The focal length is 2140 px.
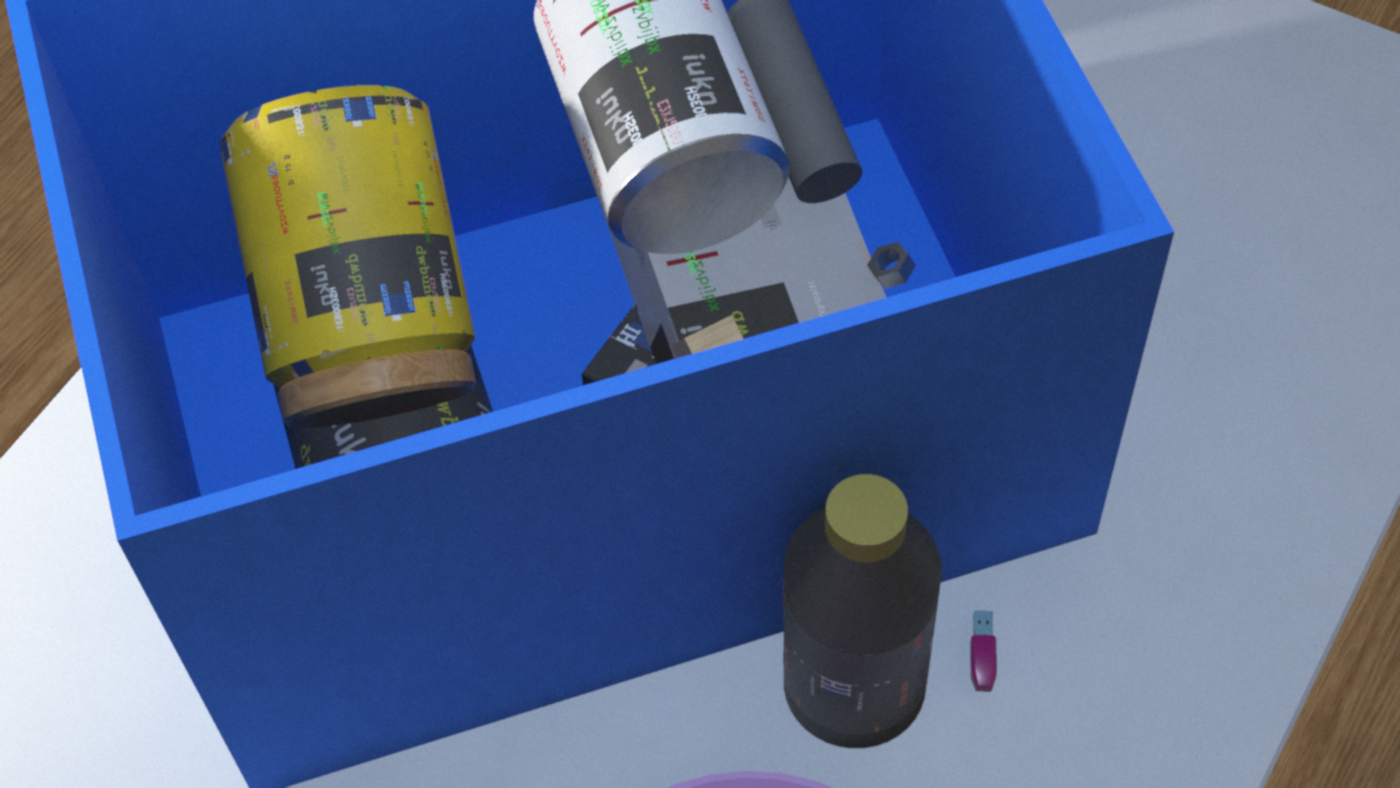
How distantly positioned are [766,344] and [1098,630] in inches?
10.30

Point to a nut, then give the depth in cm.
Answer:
(887, 257), 88.7 cm

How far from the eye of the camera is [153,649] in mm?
929

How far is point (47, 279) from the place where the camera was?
7.107 feet

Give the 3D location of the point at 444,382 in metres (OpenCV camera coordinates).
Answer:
(-0.098, -0.004, 0.821)

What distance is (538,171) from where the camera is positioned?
102.4 cm

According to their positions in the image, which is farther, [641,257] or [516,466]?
[641,257]

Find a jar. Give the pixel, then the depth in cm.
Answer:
(349, 255), 80.9 cm

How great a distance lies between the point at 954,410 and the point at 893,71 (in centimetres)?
26.3

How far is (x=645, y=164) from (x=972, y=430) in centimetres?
16.4

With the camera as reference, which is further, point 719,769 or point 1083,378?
point 719,769

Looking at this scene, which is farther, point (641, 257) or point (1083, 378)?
point (641, 257)

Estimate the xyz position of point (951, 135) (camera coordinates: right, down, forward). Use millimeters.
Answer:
(113, -116, 962)

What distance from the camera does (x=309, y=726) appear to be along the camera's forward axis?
0.86 m

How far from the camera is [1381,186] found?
3.431 ft

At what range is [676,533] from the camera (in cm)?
82.4

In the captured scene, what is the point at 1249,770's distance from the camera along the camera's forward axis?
0.88m

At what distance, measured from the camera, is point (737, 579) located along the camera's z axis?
871mm

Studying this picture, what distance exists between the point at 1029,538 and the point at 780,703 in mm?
130
